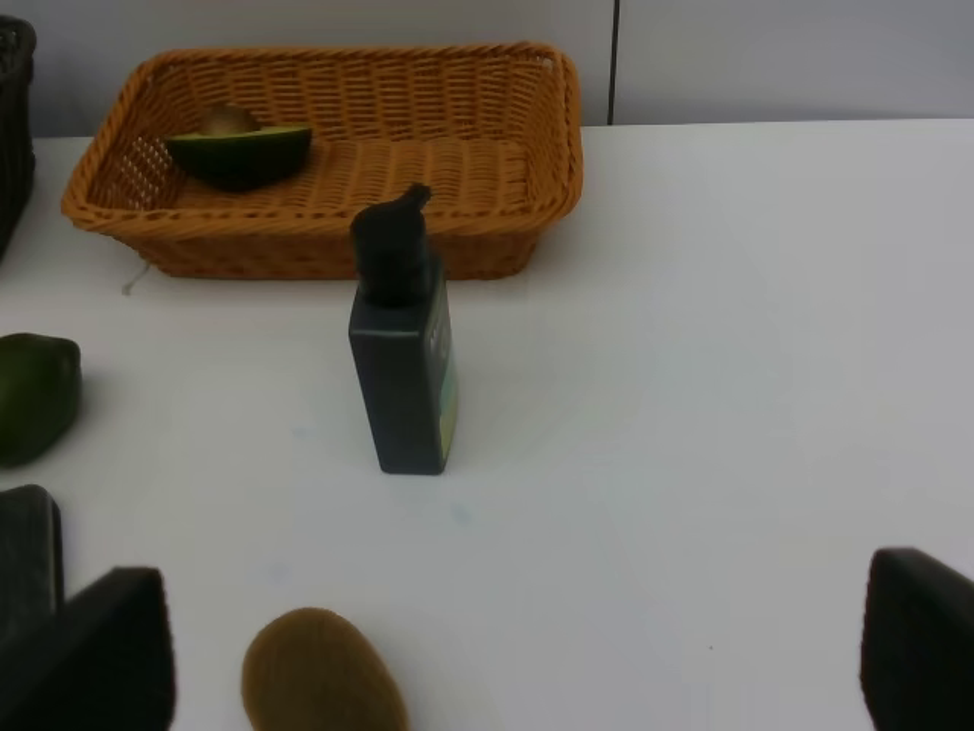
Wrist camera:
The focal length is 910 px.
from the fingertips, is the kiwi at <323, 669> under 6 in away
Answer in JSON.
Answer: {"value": false}
